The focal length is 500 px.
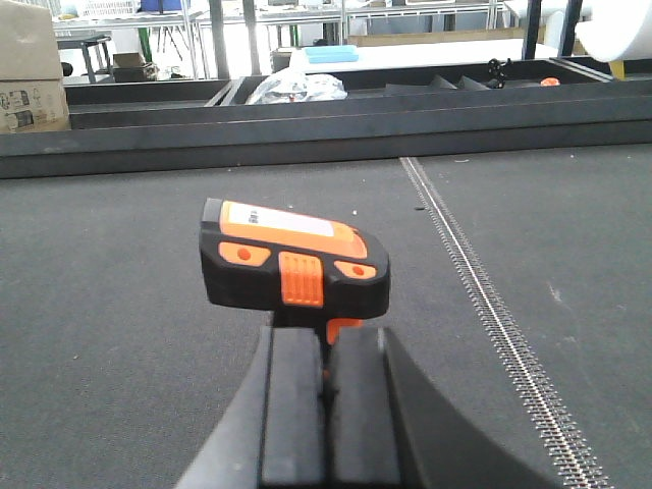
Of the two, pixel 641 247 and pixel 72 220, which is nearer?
pixel 641 247

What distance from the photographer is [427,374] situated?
1.357 ft

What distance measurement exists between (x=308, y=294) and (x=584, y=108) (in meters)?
0.768

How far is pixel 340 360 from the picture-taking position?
0.101 metres

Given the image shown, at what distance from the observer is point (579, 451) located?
34.2 cm

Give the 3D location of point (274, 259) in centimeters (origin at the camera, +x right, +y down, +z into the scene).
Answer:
(-2.4, 1.4, 24.7)

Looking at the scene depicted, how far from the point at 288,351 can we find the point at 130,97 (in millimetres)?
1851

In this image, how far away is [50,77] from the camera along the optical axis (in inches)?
40.65

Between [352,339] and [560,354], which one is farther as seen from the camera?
[560,354]

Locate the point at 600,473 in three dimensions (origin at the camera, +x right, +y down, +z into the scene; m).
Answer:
(0.178, 0.157, 0.327)

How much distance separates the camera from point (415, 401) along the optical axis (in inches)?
3.44

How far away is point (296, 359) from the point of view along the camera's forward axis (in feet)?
0.334

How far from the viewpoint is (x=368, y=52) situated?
231.9 centimetres

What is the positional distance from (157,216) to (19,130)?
0.412 meters

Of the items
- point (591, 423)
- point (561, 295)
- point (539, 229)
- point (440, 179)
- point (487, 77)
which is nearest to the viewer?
point (591, 423)

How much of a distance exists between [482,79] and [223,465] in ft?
6.340

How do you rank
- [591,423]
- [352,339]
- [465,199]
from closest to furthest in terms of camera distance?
1. [352,339]
2. [591,423]
3. [465,199]

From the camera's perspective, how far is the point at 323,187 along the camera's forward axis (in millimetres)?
775

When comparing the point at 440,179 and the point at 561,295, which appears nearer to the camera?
the point at 561,295

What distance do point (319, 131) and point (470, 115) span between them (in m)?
0.255

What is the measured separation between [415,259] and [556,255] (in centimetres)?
15.6

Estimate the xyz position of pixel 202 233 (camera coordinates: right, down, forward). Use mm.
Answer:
(-59, 2, 245)

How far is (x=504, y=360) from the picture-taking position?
42.2 cm
